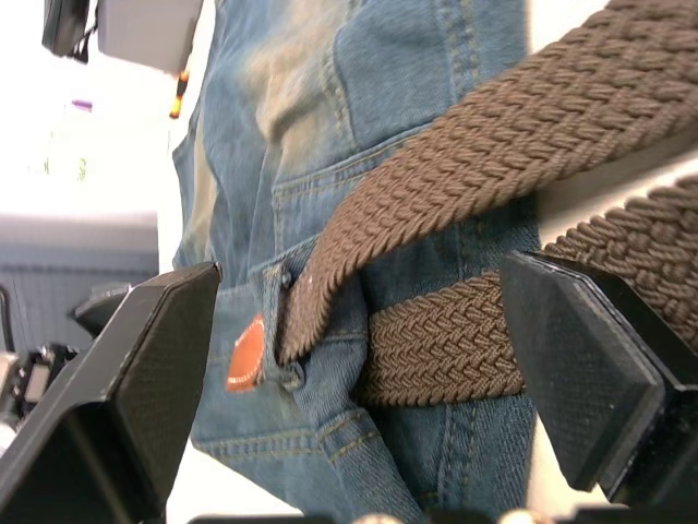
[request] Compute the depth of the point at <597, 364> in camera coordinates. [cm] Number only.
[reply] 6.5
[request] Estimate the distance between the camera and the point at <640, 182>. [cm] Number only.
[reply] 8.4
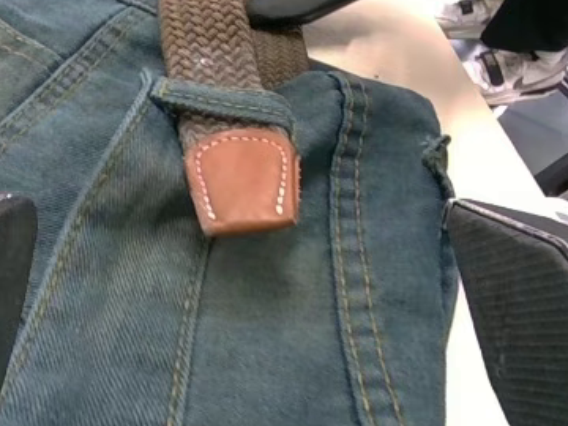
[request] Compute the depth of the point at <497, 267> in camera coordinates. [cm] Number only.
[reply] 8.9
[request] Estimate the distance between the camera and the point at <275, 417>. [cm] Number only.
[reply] 16.6
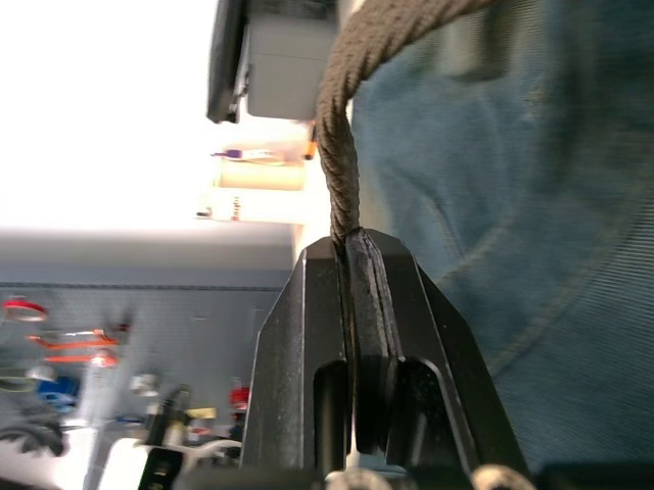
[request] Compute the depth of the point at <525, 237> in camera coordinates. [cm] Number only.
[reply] 17.4
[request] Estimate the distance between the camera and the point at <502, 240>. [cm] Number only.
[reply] 18.8
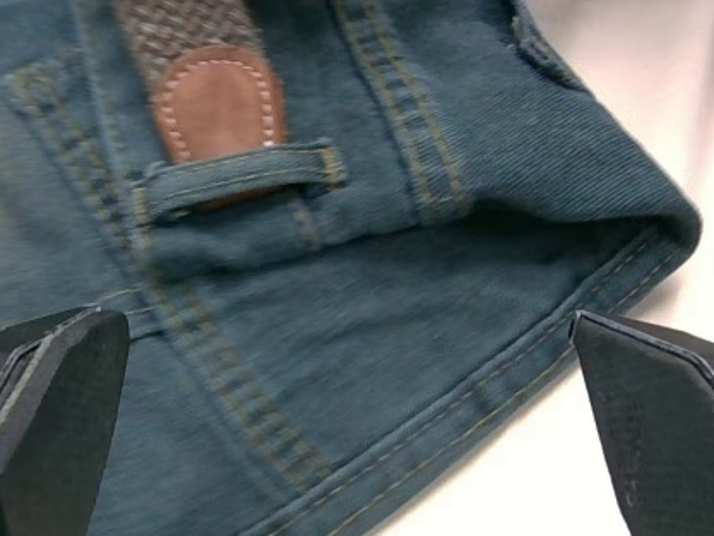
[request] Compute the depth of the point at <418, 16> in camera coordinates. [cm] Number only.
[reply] 18.9
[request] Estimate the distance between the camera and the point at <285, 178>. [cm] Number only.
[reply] 16.0
